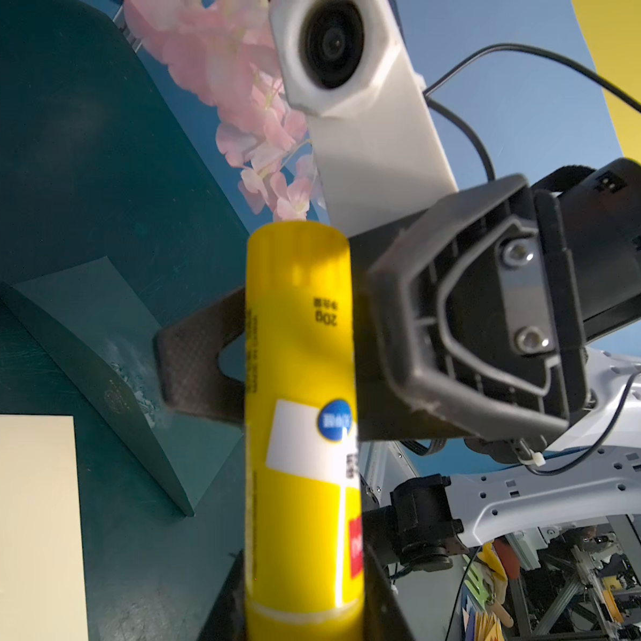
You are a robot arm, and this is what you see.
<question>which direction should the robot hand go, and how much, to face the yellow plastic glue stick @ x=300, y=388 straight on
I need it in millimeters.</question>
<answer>left 1, then up 46</answer>
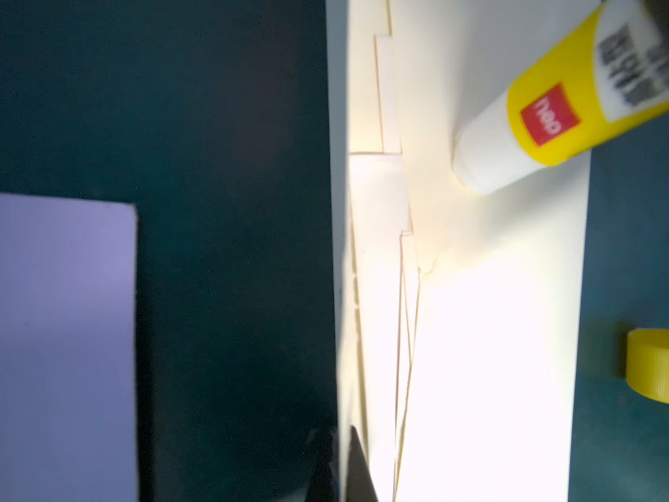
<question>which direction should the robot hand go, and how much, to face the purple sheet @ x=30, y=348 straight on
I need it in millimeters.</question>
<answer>left 78, then up 40</answer>
